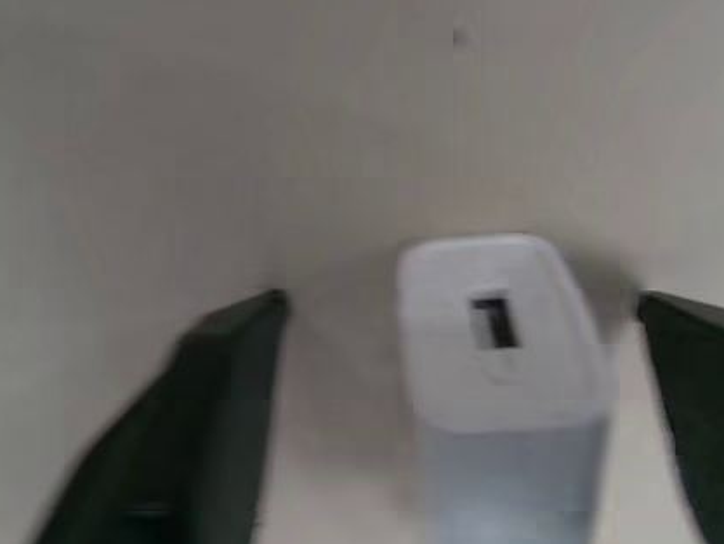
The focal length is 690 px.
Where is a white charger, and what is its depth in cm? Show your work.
Position in the image: (504, 398)
Edges: (416, 452), (607, 434)
Apparent size = sqrt((607 - 416)^2 + (452 - 434)^2) = 192 px
Physical size: about 2.3 cm
Depth = focal length * physical size / apparent size = 690 * 2.3 / 192 = 8.3 cm
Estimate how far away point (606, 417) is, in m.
0.080
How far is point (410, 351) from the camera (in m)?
0.088
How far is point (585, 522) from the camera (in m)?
0.087
